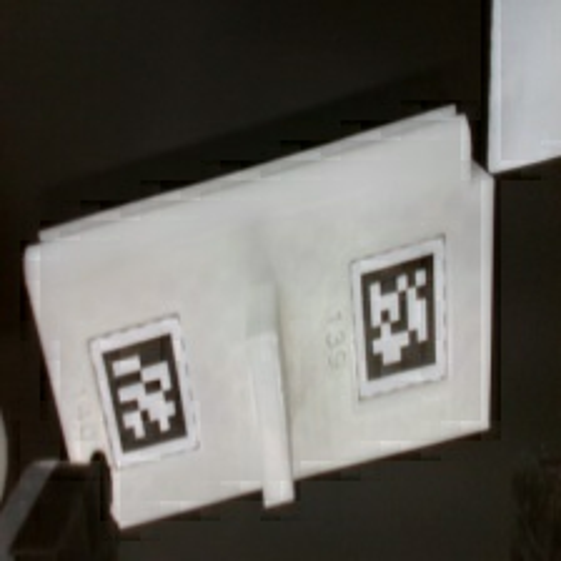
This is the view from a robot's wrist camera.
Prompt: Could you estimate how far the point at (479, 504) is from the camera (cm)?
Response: 15

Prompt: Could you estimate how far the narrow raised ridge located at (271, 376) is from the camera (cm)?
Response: 10

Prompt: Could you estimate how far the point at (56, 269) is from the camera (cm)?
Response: 11

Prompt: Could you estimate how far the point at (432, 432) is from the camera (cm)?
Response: 12

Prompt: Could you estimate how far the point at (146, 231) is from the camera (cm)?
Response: 11

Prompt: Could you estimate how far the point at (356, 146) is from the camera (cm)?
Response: 11

